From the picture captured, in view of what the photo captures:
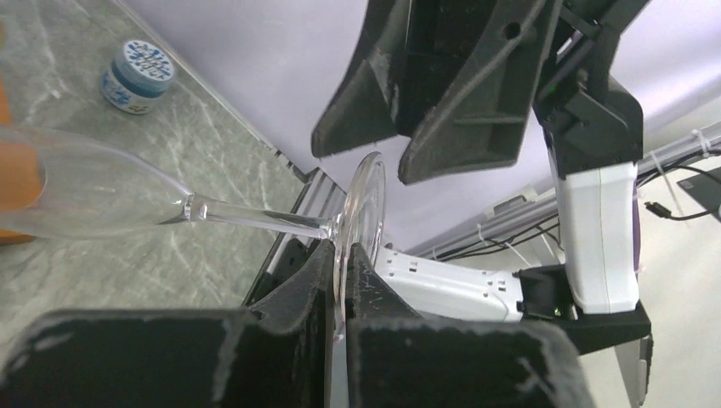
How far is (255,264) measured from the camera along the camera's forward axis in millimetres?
520

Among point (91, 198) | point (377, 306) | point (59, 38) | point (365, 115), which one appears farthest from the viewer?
point (59, 38)

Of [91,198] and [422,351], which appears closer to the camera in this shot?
[422,351]

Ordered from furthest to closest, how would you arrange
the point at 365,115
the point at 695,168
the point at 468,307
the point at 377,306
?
the point at 695,168
the point at 468,307
the point at 365,115
the point at 377,306

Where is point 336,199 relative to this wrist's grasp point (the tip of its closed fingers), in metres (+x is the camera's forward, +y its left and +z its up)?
(0.584, 0.040, 0.031)

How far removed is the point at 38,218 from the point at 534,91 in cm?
23.6

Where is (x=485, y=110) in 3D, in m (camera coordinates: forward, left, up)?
(0.177, -0.061, 0.046)

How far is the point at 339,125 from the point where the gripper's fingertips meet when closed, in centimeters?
6.2

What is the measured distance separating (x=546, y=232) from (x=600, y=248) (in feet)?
1.25

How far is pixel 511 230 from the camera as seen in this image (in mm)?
692

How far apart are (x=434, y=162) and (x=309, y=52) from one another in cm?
50.5

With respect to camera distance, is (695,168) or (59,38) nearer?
(59,38)

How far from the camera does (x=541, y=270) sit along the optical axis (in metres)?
0.42

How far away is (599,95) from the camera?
0.25m

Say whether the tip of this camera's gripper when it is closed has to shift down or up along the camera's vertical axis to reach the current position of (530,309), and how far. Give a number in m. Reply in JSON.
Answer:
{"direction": "down", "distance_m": 0.095}

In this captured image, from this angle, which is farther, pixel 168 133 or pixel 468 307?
pixel 168 133

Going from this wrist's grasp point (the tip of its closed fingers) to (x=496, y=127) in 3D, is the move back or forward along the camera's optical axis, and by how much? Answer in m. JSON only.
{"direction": "forward", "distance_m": 0.034}

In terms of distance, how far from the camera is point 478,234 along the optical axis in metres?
0.72

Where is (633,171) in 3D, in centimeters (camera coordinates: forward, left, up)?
(27.8, -21.0, 2.7)

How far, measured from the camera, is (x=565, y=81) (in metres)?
0.26

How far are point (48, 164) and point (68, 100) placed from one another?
1.146 feet

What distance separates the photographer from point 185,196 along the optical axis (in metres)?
0.16

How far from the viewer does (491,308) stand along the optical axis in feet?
1.30

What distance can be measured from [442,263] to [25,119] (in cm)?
47.8

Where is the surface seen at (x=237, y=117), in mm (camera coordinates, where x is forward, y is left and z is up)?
(629, 209, 152)

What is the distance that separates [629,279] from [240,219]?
1.174ft

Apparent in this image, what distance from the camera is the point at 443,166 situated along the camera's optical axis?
6.46 inches
